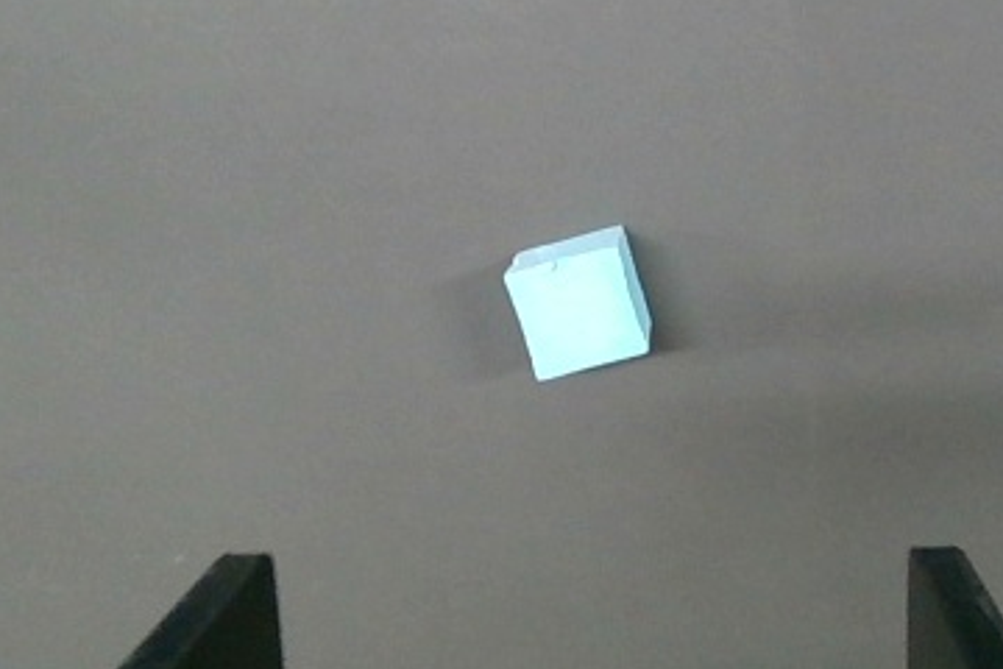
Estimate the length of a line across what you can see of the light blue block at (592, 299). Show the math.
Physical size ≈ 6.4 cm
Edge pixels: (522, 320), (640, 286)
Size in the image = sqrt((640 - 522)^2 + (320 - 286)^2) = 123 px
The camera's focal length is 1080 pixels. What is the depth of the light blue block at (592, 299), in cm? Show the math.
Distance = focal length * physical size / size in the image = 1080 * 6.4 / 123 = 56.2 cm
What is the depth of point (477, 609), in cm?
64.8
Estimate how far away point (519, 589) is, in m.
0.65
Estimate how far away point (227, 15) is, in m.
0.58
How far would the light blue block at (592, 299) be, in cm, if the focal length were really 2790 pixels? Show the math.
Distance = focal length * physical size / size in the image = 2790 * 6.4 / 123 = 145.2 cm
